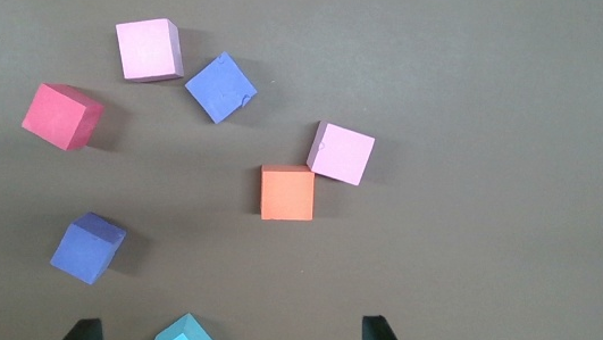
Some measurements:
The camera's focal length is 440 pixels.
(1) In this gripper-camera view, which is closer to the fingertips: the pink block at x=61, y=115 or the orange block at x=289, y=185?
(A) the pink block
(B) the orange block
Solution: (B) the orange block
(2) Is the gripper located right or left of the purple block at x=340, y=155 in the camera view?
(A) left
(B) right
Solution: (A) left
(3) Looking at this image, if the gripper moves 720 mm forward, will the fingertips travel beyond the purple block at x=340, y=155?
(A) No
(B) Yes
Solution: (B) Yes
